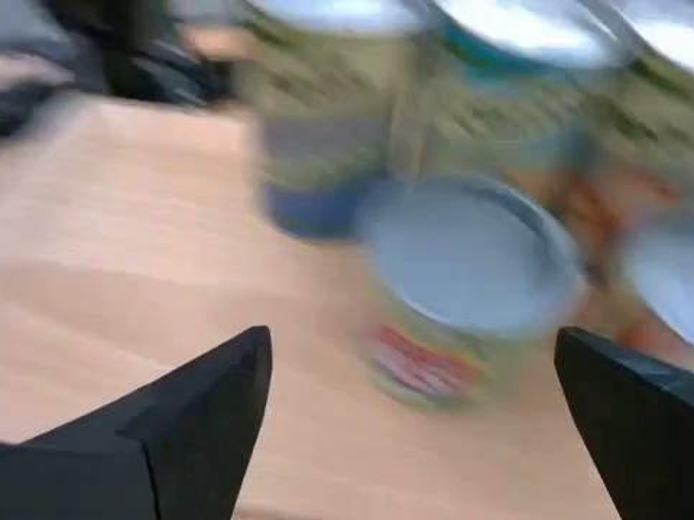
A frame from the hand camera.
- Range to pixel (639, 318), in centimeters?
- 13.9 cm
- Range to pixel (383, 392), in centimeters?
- 18.0 cm
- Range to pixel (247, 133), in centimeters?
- 27.7 cm
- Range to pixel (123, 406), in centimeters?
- 6.9 cm
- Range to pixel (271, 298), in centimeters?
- 20.6 cm
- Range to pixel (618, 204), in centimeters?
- 17.7 cm
